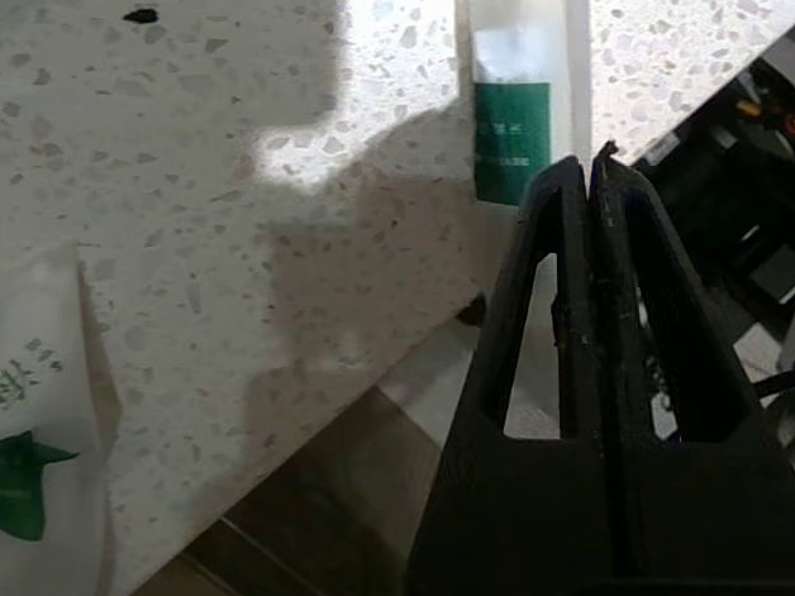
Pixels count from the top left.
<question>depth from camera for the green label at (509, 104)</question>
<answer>Maybe 7.2 inches.</answer>
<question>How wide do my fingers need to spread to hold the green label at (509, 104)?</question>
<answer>I'd put it at 0.7 inches.</answer>
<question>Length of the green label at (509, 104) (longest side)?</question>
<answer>Roughly 1.1 inches.</answer>
